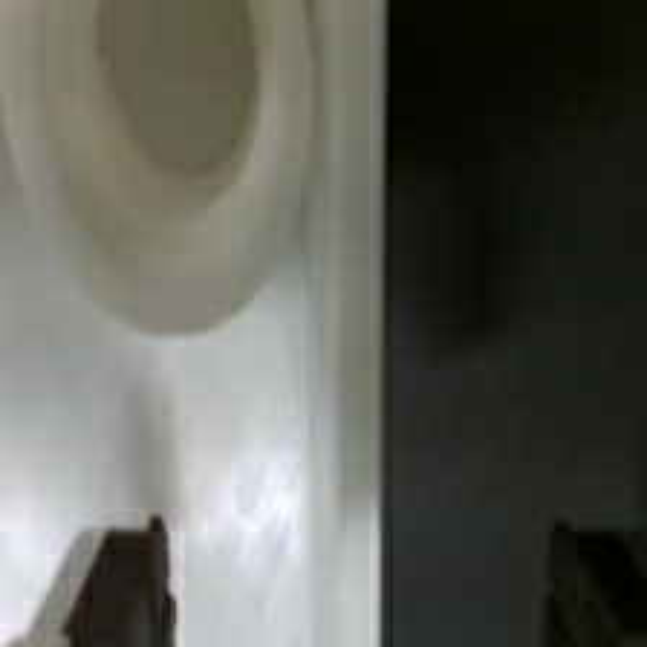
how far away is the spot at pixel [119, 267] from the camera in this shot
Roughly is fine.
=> The camera is 72 mm from the spot at pixel [119, 267].
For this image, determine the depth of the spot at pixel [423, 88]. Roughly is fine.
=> It's 88 mm away.
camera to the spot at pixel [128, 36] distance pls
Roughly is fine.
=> Its depth is about 74 mm.
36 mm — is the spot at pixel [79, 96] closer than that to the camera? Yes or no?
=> No
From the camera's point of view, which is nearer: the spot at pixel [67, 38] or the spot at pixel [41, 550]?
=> It looks like the spot at pixel [67, 38] is nearer.
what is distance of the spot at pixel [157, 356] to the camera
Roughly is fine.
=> About 87 mm.
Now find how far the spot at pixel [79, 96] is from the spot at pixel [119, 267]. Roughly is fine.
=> Straight line: 16 mm.
